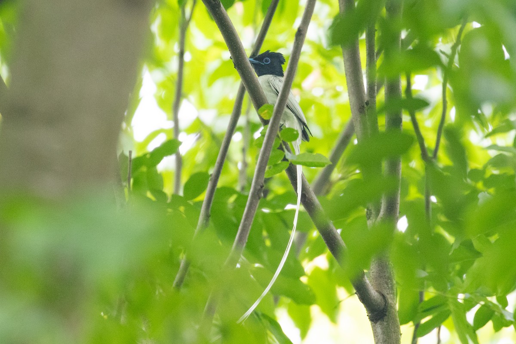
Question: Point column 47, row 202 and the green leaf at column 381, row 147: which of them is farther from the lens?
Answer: My answer is the green leaf at column 381, row 147.

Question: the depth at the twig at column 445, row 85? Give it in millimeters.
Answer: Close to 911 millimeters.

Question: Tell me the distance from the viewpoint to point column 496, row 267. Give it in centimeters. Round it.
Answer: 80 centimeters from the camera.

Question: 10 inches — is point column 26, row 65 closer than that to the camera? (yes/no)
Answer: no

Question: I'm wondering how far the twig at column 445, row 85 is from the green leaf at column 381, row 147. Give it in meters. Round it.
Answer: Just about 0.20 meters.

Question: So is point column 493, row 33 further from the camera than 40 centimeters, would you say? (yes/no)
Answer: yes

